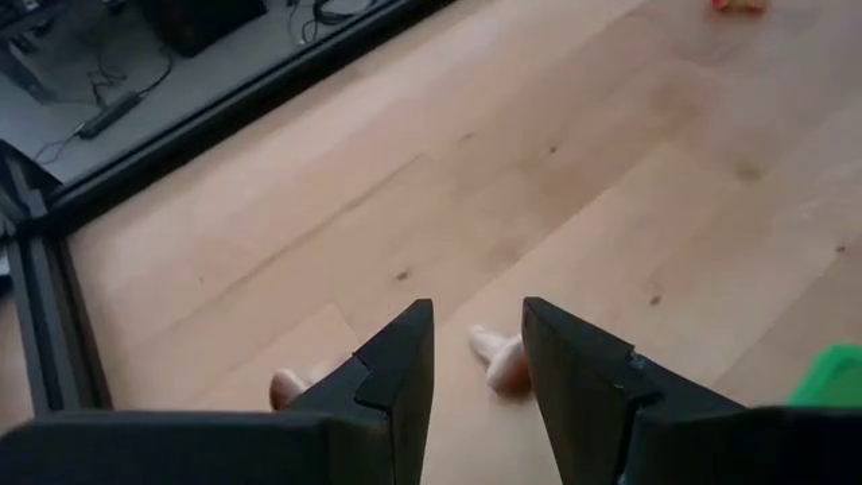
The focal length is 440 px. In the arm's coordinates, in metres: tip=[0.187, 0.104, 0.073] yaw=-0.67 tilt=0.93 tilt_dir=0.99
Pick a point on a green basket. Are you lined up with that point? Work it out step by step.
Green basket: at (830, 385)
Where the gripper would land if it went straight down: (483, 407)
Offset right in the picture ≈ 0.095 m
Offset up in the picture ≈ -0.012 m (as if seen from straight overhead; perspective puts the point's pixel above the landing spot)
Picture right, in the arm's axes = (cos(yaw), sin(yaw)) = (cos(-0.67), sin(-0.67)) = (0.784, -0.621)
Picture up, in the arm's axes = (-sin(yaw), cos(yaw)) = (0.621, 0.784)
Move = offset right × picture right + offset up × picture up = 0.095 × (0.784, -0.621) + (-0.012) × (0.621, 0.784) = (0.067, -0.068) m
Goal = tip + move = (0.187, 0.104) + (0.067, -0.068) = (0.254, 0.036) m
Length of the move = √(0.067² + (-0.068)²) = 0.095 m
Lined up (within 0.02 m)? 0.095 ≥ 0.02, so no
